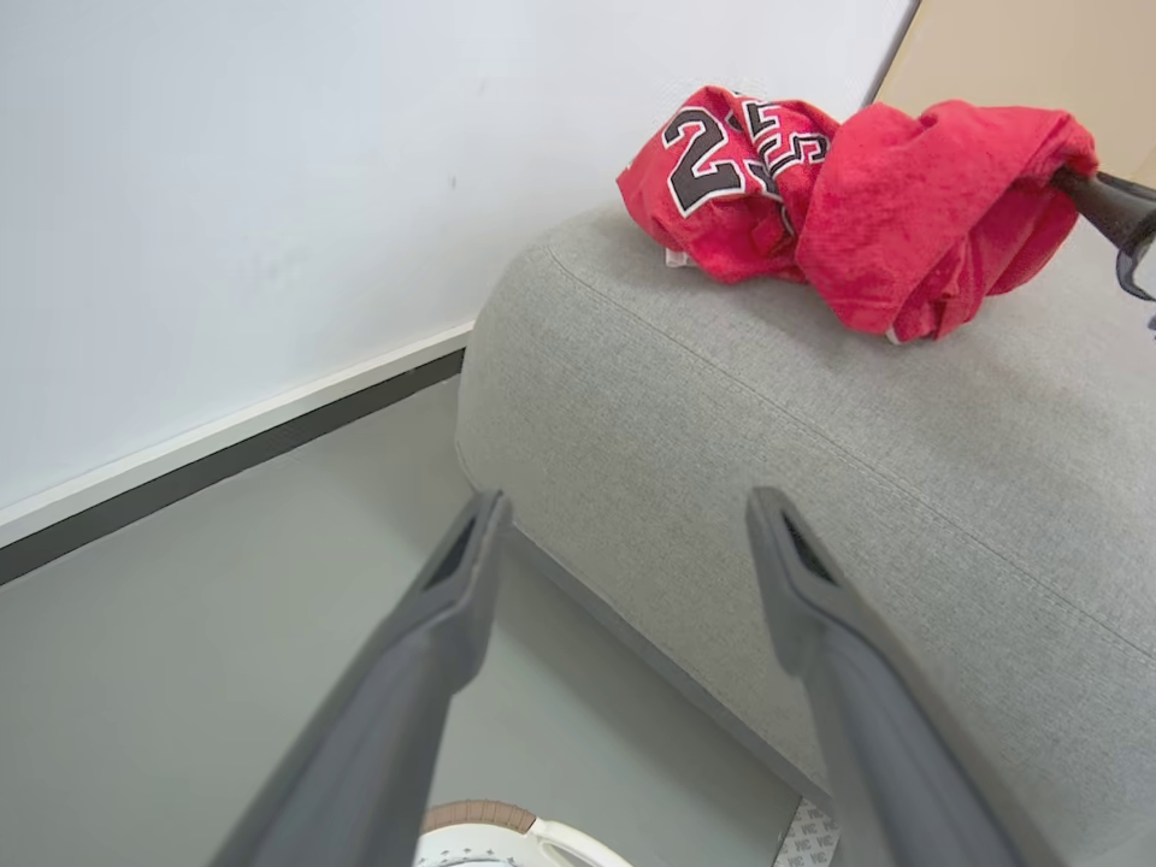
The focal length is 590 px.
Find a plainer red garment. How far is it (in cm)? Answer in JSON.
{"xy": [894, 208], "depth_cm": 31.7}
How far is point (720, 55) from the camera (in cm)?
83.1
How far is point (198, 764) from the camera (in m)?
0.408
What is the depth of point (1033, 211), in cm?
33.9
